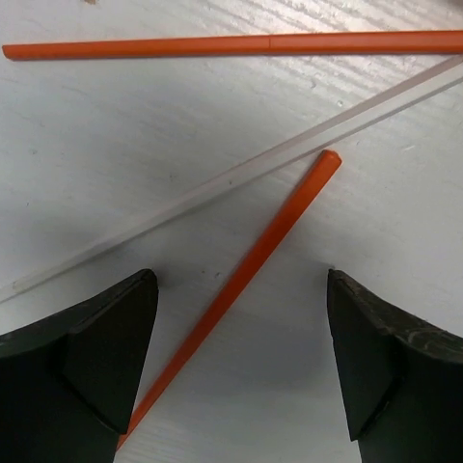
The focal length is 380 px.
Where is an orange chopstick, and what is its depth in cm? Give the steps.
Pixel: (329, 161)
Edge pixels: (117, 445), (335, 153)
Apparent size = √((335 - 117)² + (445 - 153)²) = 364 px
True size ≈ 11.4 cm
Depth = focal length · true size / apparent size = 380 · 11.4 / 364 = 11.9 cm
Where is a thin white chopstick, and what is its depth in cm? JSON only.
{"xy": [452, 71], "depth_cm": 12.4}
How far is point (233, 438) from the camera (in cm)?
18.1
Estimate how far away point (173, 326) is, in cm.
15.8
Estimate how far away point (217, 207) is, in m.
0.140
